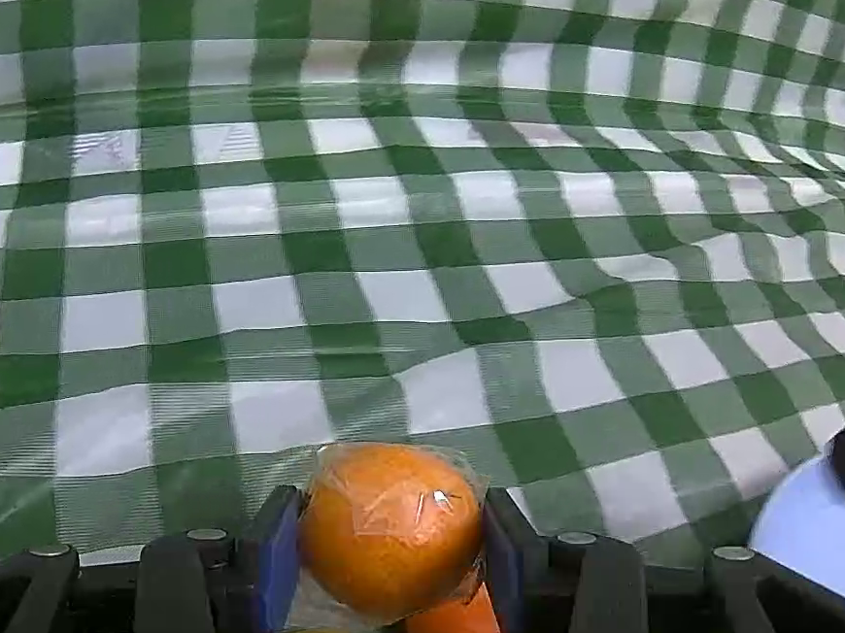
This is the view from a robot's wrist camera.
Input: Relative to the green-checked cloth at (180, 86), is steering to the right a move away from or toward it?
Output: away from
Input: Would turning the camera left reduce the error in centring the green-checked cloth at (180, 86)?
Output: yes
